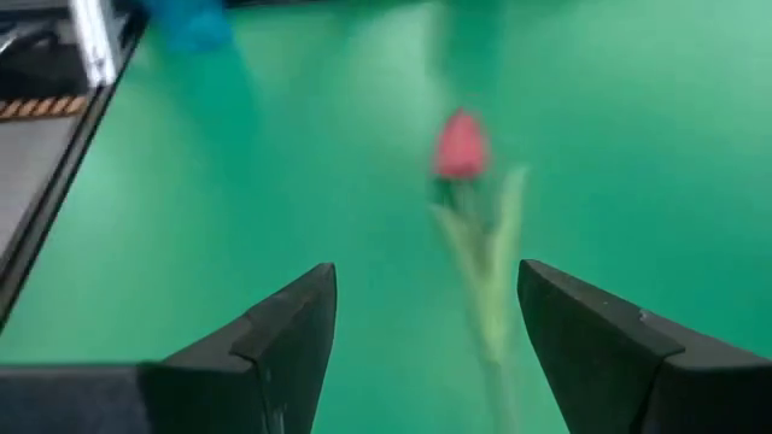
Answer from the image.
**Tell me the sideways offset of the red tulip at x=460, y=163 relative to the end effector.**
1.6 in right

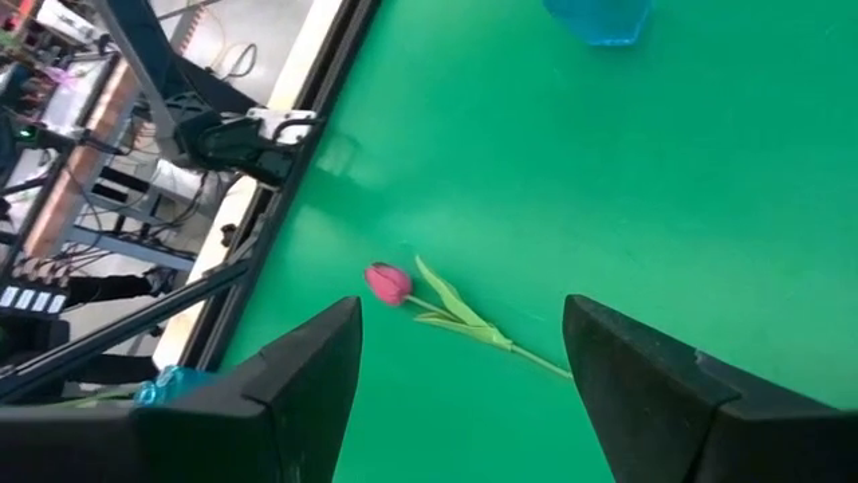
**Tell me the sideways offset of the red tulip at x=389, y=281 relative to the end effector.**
1.8 in left

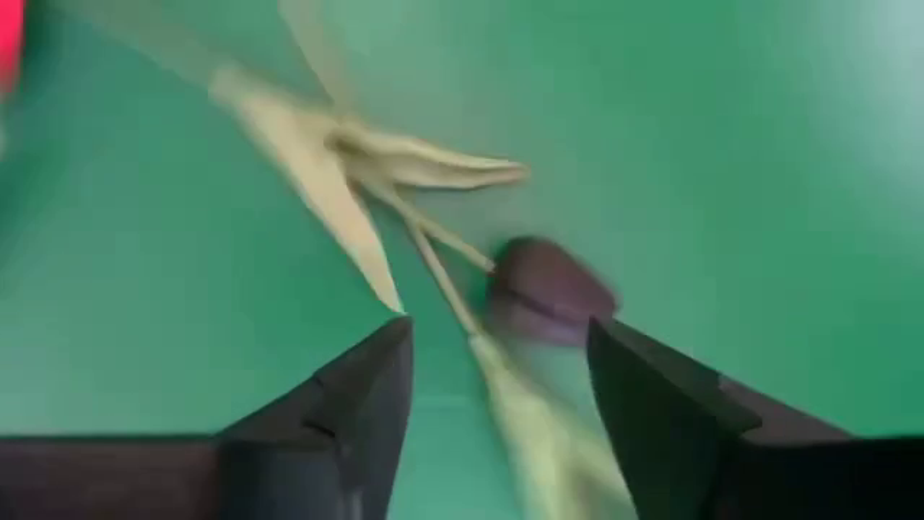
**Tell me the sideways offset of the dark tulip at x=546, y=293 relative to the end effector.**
0.9 in right

